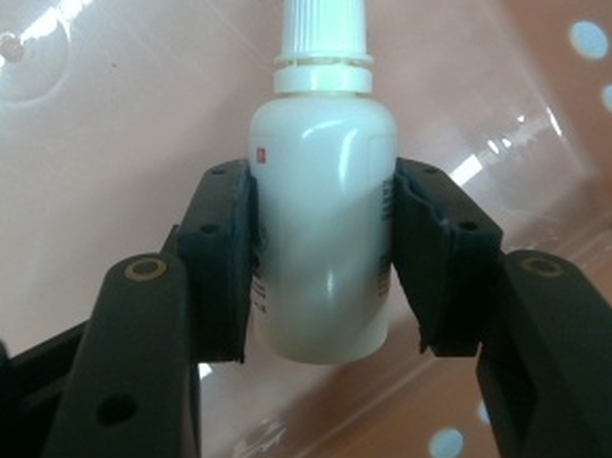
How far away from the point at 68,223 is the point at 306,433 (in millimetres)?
86

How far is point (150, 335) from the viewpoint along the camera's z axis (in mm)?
61

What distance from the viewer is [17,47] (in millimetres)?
102

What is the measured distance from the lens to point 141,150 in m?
0.110

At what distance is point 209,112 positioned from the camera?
10.9 cm

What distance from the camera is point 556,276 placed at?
0.075 meters

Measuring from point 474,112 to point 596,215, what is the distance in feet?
0.146

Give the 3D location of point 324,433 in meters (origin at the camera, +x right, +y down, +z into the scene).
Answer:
(0.005, 0.059, 0.132)

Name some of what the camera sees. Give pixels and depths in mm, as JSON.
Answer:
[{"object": "small white dropper bottle", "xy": [322, 227], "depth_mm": 96}]

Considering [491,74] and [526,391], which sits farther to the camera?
[491,74]

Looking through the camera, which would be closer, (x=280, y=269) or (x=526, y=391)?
(x=526, y=391)

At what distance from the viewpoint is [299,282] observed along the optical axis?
0.100 meters

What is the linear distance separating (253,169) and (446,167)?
1.97 inches

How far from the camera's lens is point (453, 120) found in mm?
114

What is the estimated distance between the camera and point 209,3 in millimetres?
103

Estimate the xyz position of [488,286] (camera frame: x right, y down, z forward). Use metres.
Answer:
(0.032, 0.010, 0.080)

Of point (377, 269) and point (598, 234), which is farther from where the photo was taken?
point (598, 234)
